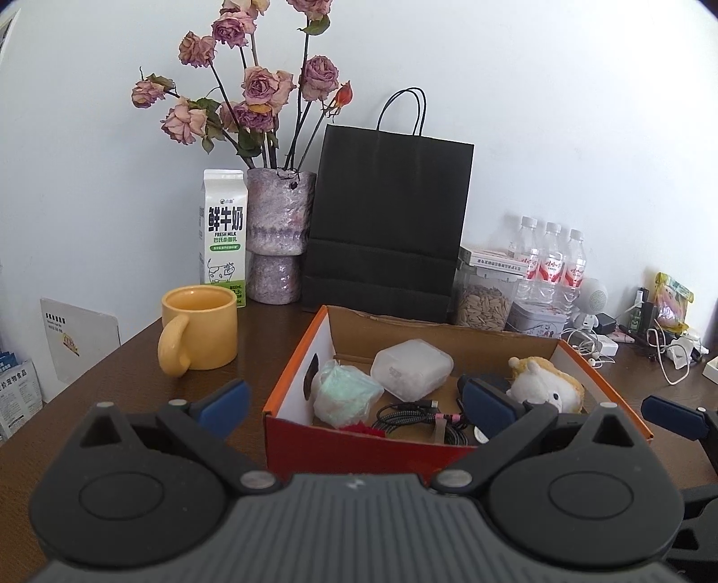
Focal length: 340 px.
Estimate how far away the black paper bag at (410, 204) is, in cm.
56.4
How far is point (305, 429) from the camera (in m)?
0.200
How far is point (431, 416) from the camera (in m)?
0.307
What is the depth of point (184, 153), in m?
0.621
